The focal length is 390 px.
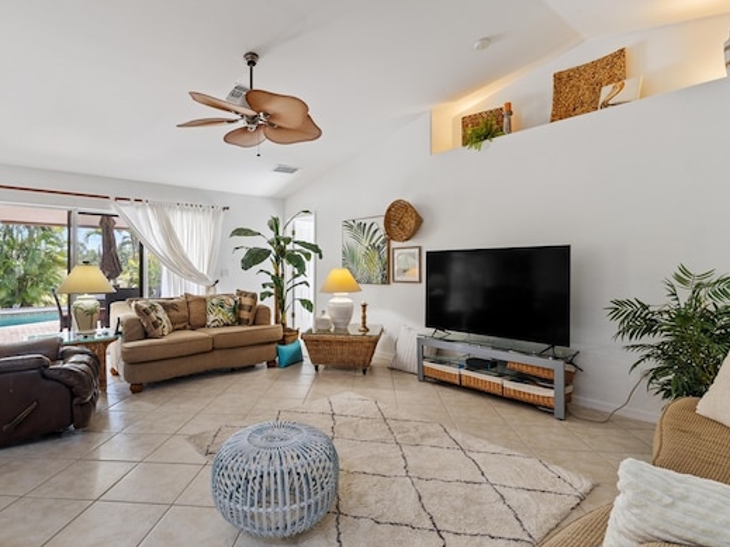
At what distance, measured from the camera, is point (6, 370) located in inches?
96.3

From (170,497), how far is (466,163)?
396cm

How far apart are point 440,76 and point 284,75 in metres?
1.53

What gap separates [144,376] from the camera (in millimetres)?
3667

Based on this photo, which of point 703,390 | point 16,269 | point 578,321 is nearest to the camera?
point 703,390

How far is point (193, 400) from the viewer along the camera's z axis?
3500 millimetres

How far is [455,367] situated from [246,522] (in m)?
2.67

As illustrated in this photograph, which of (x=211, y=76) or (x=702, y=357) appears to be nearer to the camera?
(x=702, y=357)

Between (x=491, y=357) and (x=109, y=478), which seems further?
(x=491, y=357)

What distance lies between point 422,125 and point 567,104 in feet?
5.10

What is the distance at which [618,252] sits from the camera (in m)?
3.42

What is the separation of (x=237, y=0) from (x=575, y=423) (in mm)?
3924

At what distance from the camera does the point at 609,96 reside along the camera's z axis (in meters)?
3.44

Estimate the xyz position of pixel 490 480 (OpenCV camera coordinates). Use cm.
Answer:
(70, 118, 232)

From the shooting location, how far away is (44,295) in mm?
4514

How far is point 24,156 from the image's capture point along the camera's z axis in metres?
3.96

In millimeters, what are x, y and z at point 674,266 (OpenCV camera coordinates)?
(2335, -58, 3168)

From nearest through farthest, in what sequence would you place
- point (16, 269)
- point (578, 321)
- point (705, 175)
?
1. point (705, 175)
2. point (578, 321)
3. point (16, 269)

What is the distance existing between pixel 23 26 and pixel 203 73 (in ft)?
3.82

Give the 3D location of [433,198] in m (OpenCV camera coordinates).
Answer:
(0.79, -0.88, 4.64)

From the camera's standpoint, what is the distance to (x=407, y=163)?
4875 mm

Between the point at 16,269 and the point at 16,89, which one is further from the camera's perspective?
the point at 16,269

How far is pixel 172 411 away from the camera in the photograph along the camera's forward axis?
323cm
